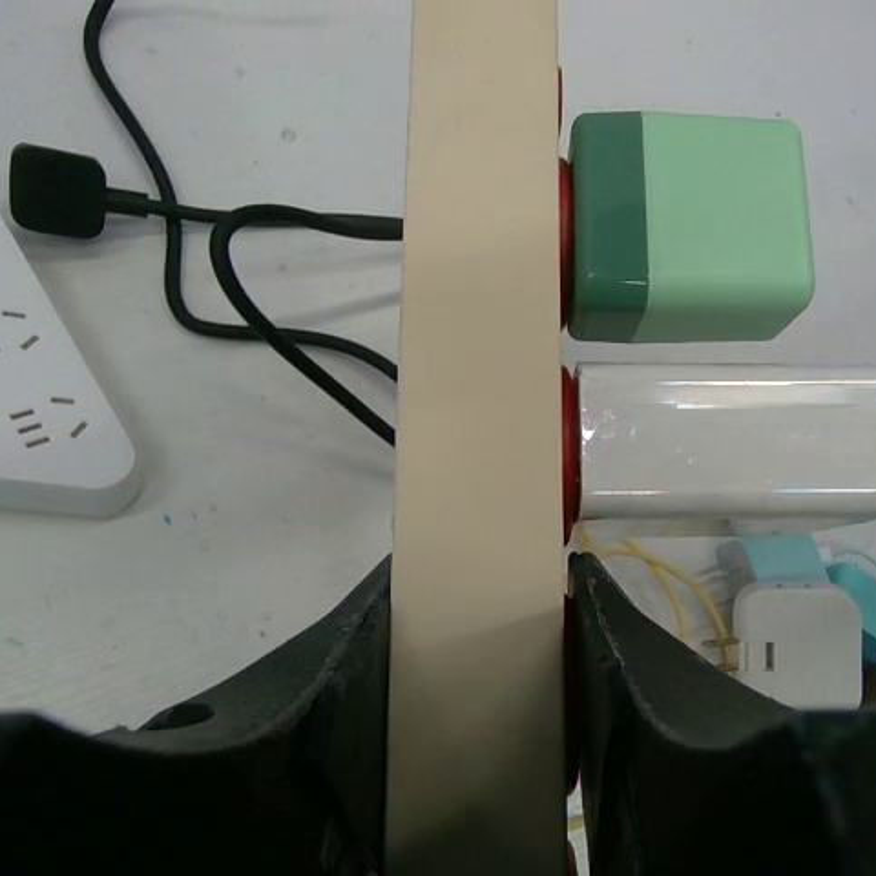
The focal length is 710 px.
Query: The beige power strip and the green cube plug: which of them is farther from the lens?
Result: the green cube plug
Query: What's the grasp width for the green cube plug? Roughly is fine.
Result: around 44 millimetres
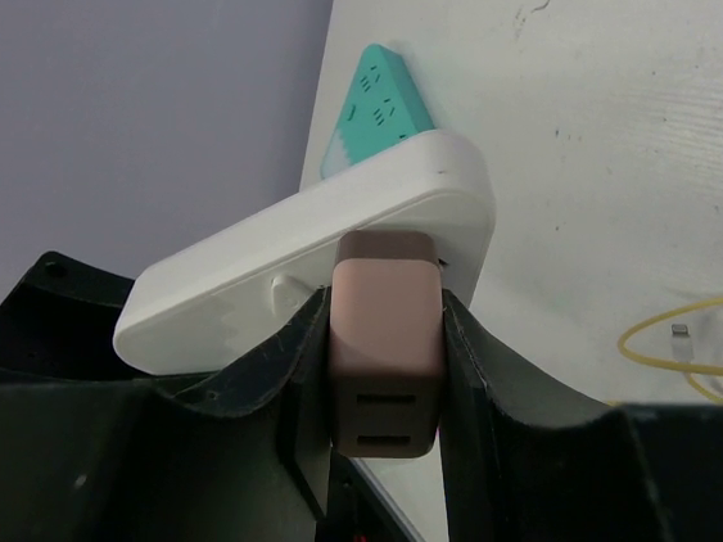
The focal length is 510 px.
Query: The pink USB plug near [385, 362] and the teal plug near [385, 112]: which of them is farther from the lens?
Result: the teal plug
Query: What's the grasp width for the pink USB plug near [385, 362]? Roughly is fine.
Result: around 25 millimetres
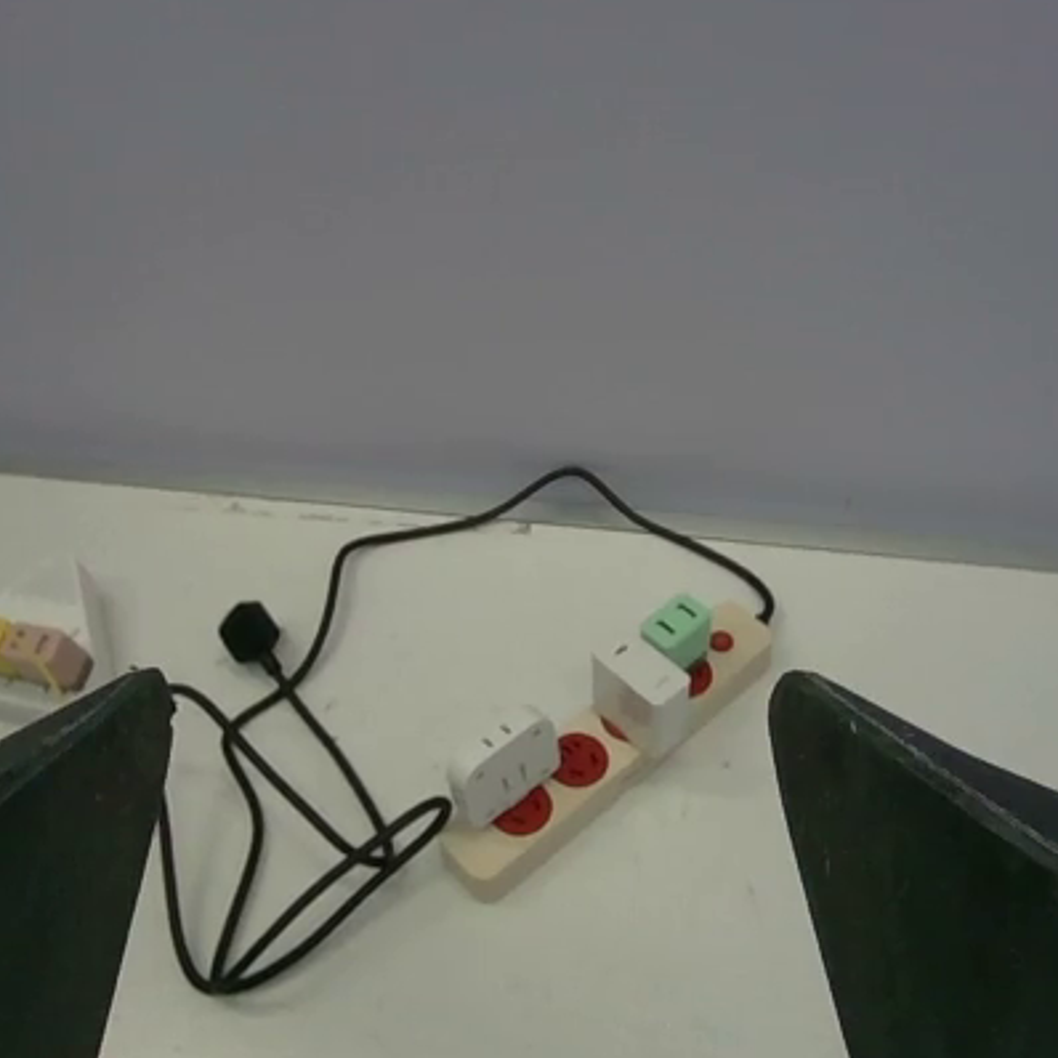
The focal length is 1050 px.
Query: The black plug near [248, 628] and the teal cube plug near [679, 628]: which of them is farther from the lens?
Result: the black plug
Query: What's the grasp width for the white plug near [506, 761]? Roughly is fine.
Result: around 66 millimetres
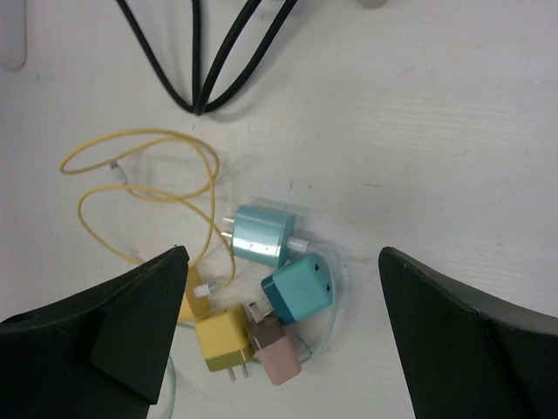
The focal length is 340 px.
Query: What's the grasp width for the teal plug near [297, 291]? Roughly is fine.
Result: around 52 millimetres
